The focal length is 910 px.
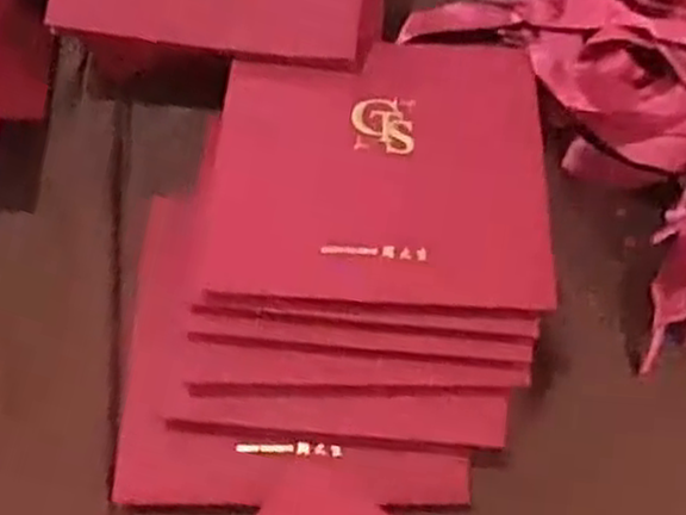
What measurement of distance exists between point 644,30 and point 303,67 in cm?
15.6

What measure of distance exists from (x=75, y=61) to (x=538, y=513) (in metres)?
0.307

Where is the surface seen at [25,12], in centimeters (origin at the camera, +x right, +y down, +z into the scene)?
(-15.1, -11.6, 43.9)

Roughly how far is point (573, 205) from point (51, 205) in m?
0.242

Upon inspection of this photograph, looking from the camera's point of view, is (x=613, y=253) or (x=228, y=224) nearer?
(x=228, y=224)

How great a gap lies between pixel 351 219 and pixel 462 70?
0.318 feet

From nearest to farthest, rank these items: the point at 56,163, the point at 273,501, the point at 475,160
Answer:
the point at 273,501, the point at 475,160, the point at 56,163

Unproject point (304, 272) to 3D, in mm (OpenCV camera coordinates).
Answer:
(-15, 6, 359)

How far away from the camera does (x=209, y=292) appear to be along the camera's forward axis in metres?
0.356

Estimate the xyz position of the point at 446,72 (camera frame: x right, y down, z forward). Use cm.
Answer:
(4.7, -8.4, 41.5)

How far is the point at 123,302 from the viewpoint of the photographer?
40.1 centimetres

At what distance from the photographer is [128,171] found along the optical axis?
1.412ft

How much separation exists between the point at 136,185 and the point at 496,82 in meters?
0.172

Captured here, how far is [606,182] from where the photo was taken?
0.415 metres

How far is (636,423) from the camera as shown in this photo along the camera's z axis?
39.5cm

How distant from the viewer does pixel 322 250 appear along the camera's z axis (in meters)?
0.363

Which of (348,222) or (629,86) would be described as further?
(629,86)

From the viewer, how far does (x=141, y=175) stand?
0.428 m

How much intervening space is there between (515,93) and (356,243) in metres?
0.107

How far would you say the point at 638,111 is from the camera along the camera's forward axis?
0.403m

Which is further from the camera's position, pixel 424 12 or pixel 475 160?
pixel 424 12

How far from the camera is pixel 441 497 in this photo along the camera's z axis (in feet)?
1.160

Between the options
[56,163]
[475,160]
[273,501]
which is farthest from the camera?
[56,163]
